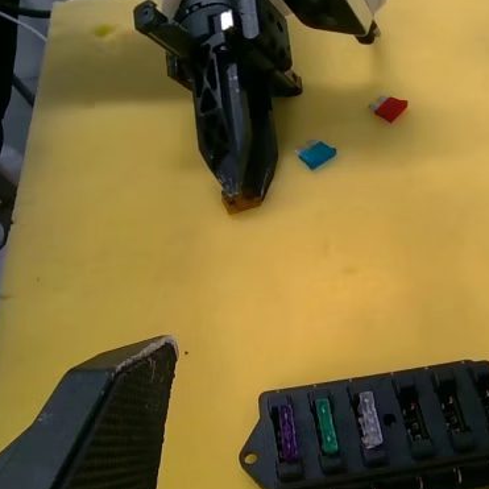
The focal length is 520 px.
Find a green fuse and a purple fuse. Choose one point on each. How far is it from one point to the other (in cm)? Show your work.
Green fuse: pixel (322, 403), depth ≈ 18.7 cm
Purple fuse: pixel (289, 454), depth ≈ 17.8 cm
Gap in the image plane ≈ 2.0 cm
Depth gap = 18.7 − 17.8 = 0.9 cm
Straight-line distance = √(gap in the image plane² + depth gap²) = √(2.0² + 0.9²) = 2.2 cm
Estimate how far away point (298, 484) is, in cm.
17.7
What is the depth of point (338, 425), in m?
0.19
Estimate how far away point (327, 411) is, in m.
0.18
